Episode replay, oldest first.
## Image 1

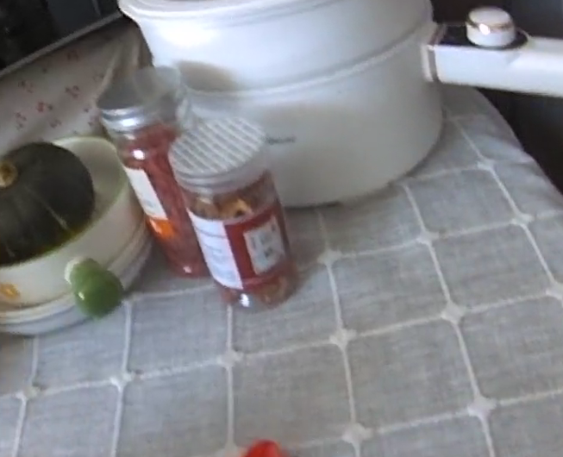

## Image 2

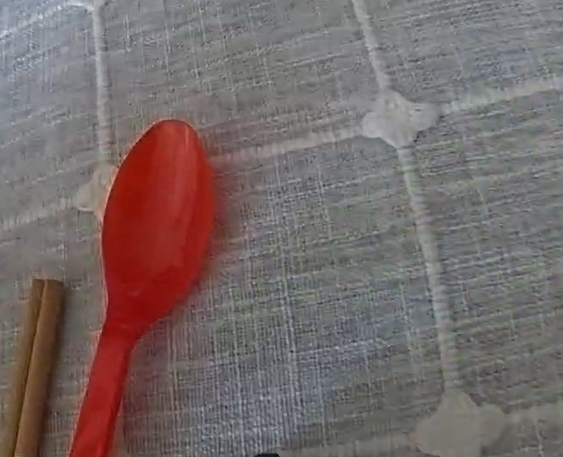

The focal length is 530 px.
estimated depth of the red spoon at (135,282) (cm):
13.3
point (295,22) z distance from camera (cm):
15.9
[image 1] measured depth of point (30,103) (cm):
64.7
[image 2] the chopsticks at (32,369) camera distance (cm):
13.4
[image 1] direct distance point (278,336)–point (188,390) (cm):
7.0
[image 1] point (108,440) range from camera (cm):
36.8
